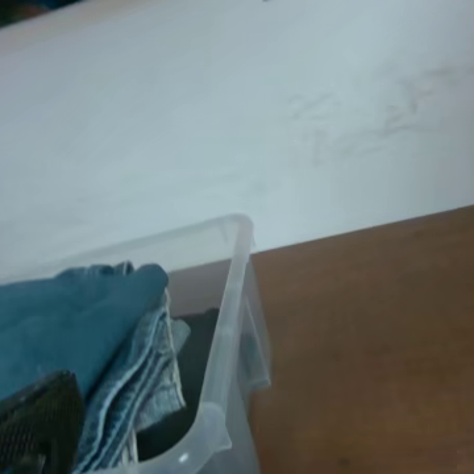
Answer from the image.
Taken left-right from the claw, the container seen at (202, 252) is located 82 millimetres to the left.
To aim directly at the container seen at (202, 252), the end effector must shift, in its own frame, down.
